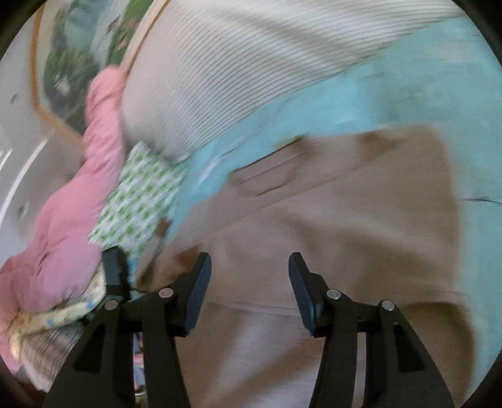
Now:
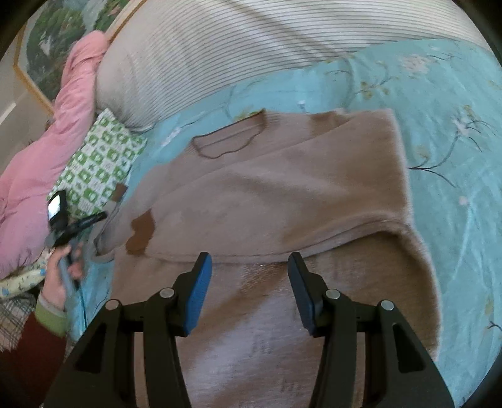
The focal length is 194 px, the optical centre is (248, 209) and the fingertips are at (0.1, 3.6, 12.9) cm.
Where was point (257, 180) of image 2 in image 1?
[303, 221]
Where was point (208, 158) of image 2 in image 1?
[251, 194]
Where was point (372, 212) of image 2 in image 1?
[425, 263]
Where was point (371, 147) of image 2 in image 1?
[423, 177]
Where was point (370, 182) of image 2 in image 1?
[422, 221]
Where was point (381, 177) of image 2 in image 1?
[436, 217]
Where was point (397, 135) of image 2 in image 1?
[452, 158]
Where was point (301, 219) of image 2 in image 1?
[351, 270]
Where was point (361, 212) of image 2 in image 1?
[414, 261]
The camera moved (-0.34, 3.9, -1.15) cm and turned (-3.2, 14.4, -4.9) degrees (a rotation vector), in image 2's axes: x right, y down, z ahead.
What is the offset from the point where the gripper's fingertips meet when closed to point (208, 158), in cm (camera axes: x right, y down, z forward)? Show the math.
Match in image 1: (251, 194)
Lens distortion: too large to triangulate
Depth by eye ~ 31.5 cm
Right of the camera ~ -6.9 cm
Down from the camera ~ -8.6 cm
Offset = (right, down, depth) - fingertips = (-6.9, -8.6, 31.5) - (0.1, 3.6, 12.9) = (-7.0, -12.2, 18.6) cm
Between the fingers? no
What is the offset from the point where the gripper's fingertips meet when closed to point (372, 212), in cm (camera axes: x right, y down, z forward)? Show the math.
Match in image 1: (425, 263)
Lens distortion: too large to triangulate
Depth by eye ~ 12.8 cm
Right of the camera ~ 9.6 cm
Down from the camera ~ 0.2 cm
Offset = (right, down, depth) - fingertips = (9.6, 0.2, 12.8) - (0.1, 3.6, 12.9) = (9.5, -3.4, -0.1) cm
Between the fingers? no
